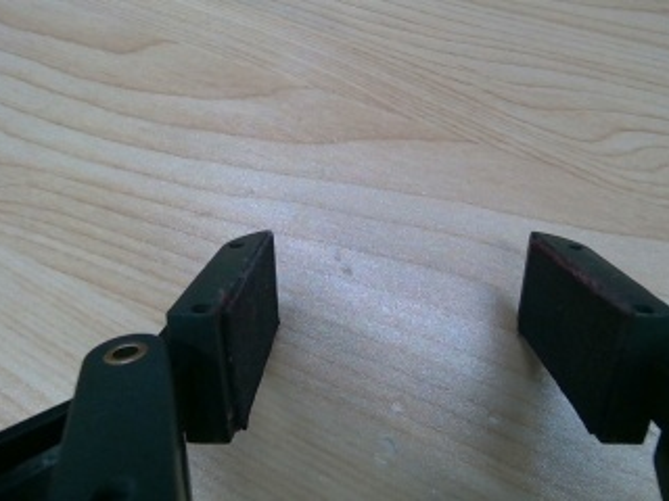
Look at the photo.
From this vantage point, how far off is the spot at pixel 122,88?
15.2 cm.

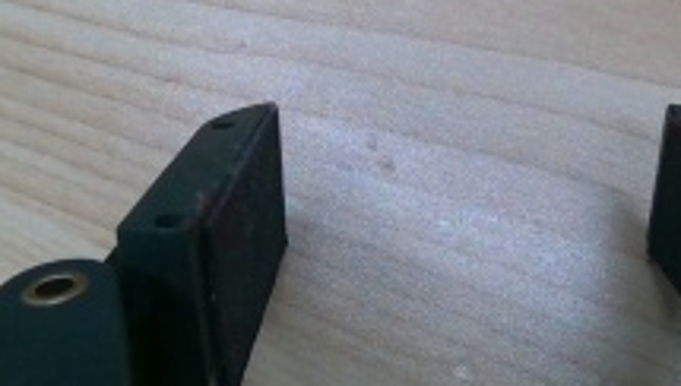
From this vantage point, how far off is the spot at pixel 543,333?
10.5 cm.

